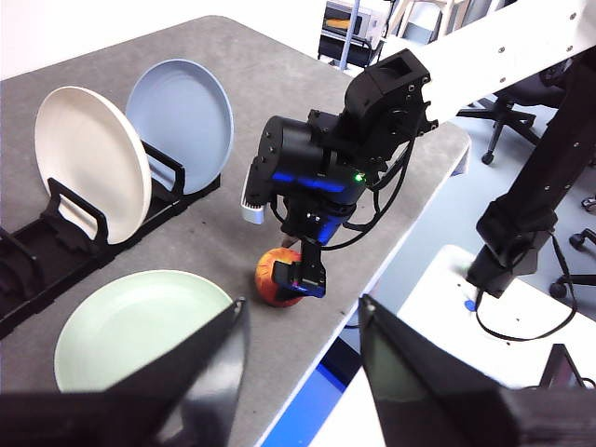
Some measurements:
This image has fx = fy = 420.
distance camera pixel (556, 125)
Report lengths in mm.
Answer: Its depth is about 447 mm.
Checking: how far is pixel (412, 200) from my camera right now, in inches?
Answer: The depth is 30.0 in.
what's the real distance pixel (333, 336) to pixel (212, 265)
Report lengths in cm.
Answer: approx 19.4 cm
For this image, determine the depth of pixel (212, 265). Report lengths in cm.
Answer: Depth: 59.7 cm.
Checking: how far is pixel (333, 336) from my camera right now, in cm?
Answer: 55.6 cm from the camera.
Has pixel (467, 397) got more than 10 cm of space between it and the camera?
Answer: No
